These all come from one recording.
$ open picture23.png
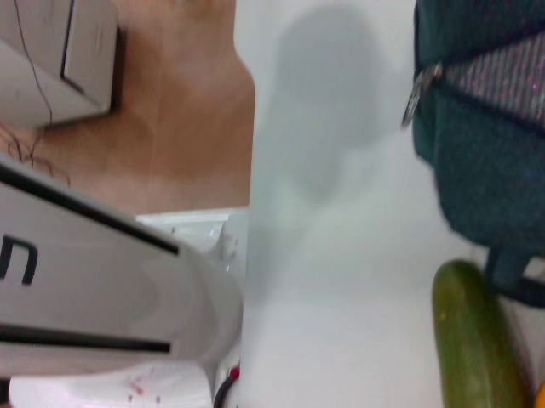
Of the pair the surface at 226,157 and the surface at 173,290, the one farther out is the surface at 226,157.
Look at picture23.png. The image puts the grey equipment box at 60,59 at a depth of 158 centimeters.
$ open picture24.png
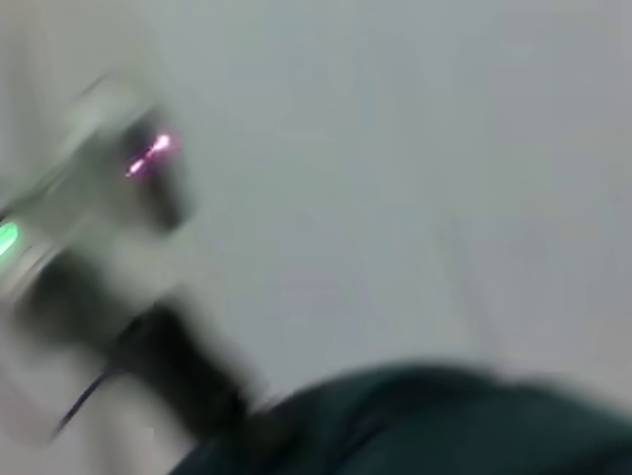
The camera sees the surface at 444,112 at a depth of 77 centimeters.
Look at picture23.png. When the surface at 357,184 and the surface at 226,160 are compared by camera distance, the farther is the surface at 226,160.
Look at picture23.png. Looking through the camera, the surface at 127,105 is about 180 centimeters away.
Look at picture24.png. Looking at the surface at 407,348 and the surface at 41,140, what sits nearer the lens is the surface at 407,348.
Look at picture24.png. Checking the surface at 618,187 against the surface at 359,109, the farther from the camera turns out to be the surface at 359,109.
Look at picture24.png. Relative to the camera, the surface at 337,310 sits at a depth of 92 centimeters.
